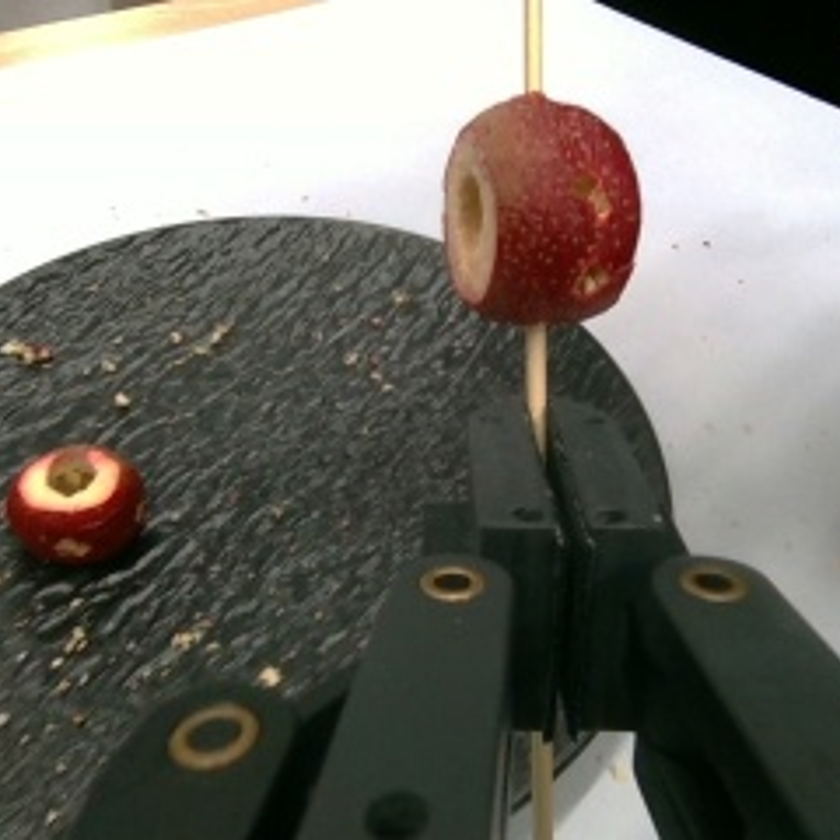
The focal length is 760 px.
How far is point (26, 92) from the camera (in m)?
0.36
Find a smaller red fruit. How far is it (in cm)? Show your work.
Location: (75, 498)
Opposite edges: (75, 446), (75, 561)
Size in the image = 561 − 446 = 115 px
True size ≈ 2.8 cm
Depth = focal length × true size ÷ size in the image = 760 × 2.8 ÷ 115 = 18.5 cm
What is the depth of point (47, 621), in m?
0.17
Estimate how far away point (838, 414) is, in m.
0.26
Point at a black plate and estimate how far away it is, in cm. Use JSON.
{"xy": [281, 337], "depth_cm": 24.1}
